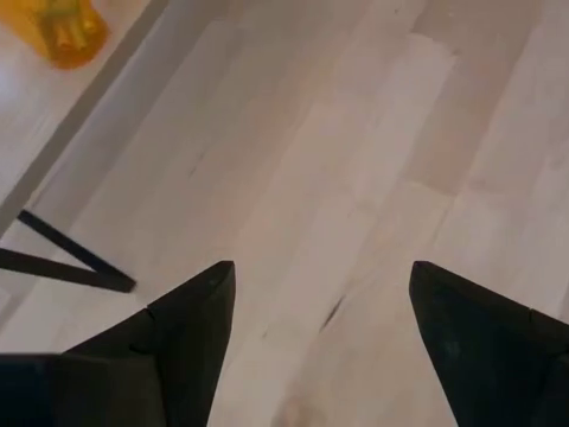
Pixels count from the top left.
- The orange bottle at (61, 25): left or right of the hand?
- Easy: left.
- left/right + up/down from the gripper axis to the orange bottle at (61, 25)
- Move the gripper 4.7 inches left and 3.2 inches up.
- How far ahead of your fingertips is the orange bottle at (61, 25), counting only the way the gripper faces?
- That'd be 4.4 inches.
